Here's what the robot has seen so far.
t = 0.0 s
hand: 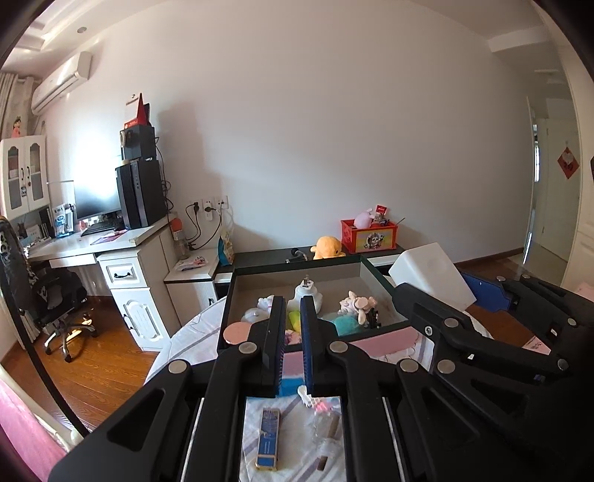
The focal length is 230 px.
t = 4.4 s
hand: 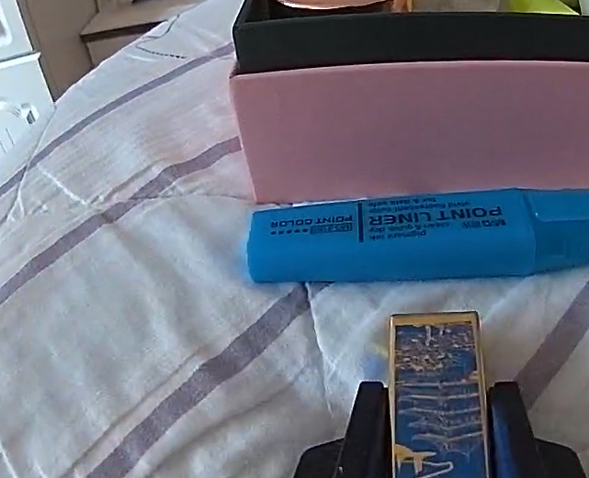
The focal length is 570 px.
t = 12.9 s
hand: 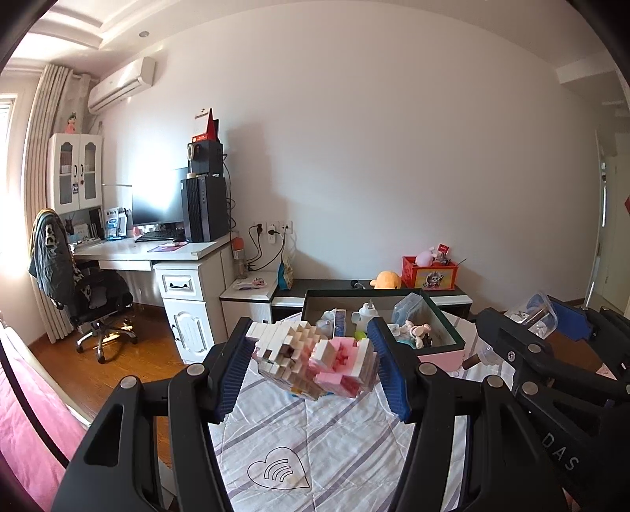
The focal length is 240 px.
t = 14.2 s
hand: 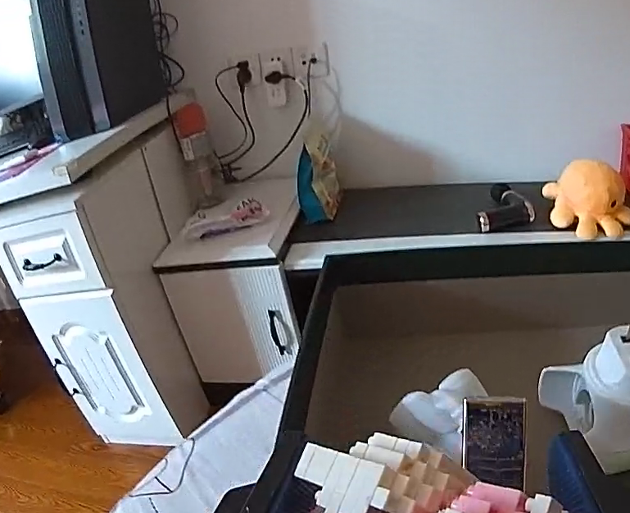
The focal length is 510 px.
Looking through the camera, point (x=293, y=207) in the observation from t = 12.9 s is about 1499 mm away.
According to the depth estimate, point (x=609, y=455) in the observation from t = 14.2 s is 154 mm from the camera.
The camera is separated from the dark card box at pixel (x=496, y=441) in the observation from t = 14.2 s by 139 mm.
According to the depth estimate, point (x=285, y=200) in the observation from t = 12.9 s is 1492 mm from the camera.
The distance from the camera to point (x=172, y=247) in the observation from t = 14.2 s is 1116 mm.
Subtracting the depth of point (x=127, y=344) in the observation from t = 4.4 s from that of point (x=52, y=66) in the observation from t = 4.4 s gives 829 mm.
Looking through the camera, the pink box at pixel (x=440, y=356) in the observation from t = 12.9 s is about 321 mm away.
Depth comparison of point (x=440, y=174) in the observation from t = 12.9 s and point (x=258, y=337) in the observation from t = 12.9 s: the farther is point (x=440, y=174) in the observation from t = 12.9 s.
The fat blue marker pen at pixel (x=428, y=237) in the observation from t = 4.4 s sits 138 mm from the camera.
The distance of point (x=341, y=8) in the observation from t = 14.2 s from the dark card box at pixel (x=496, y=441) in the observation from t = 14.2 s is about 1151 mm.
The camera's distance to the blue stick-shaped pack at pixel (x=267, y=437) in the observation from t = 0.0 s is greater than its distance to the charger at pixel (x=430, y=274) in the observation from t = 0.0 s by 62 mm.
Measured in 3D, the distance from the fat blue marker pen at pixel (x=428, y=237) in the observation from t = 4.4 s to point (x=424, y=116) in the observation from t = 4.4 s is 34 mm.
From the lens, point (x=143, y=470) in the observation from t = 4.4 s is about 115 mm away.
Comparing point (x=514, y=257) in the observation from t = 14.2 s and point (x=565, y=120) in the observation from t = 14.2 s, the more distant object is point (x=565, y=120) in the observation from t = 14.2 s.
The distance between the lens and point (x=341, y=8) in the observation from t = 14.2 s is 1094 mm.
